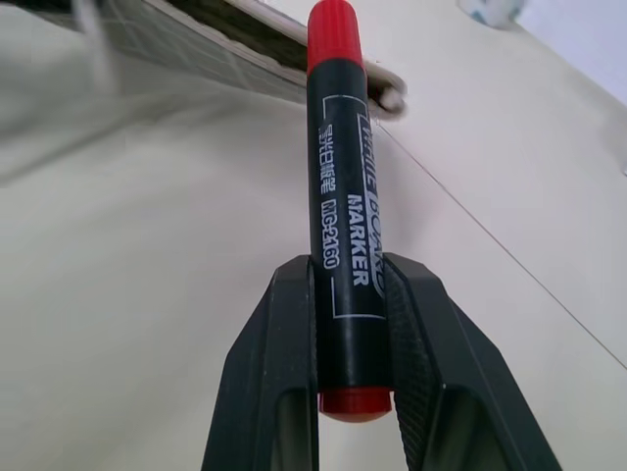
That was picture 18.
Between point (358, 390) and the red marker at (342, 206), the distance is 4 centimetres.
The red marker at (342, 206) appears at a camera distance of 9 centimetres.
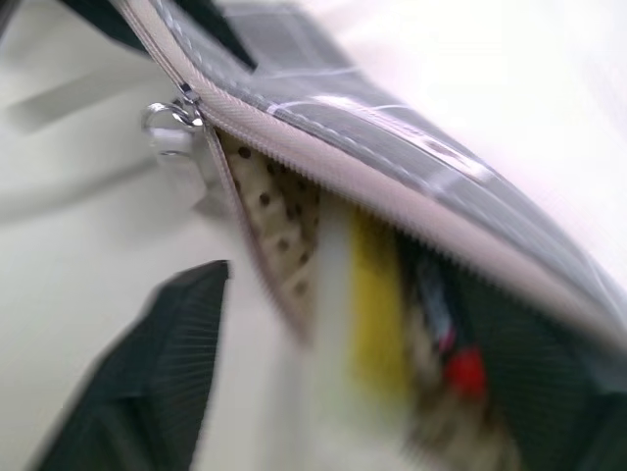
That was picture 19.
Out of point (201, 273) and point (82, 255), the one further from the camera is point (82, 255).
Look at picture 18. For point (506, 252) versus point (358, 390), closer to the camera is point (358, 390).
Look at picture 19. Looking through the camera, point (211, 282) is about 9 centimetres away.
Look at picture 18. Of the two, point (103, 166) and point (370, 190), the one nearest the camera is point (370, 190).
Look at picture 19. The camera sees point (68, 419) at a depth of 6 centimetres.
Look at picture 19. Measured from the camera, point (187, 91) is 9 centimetres away.
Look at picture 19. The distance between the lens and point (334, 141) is 8 centimetres.
